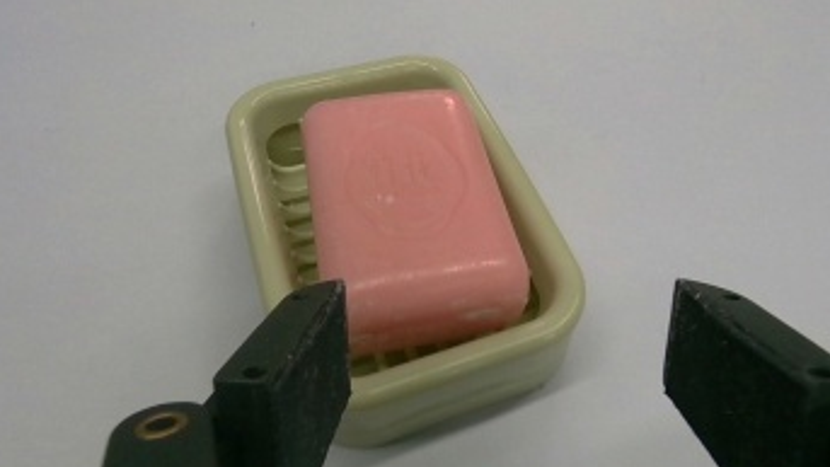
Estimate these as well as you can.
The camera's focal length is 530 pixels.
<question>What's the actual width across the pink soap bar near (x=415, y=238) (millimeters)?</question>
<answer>Roughly 51 mm.</answer>
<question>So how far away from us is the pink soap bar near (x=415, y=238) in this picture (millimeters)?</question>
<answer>Roughly 134 mm.</answer>
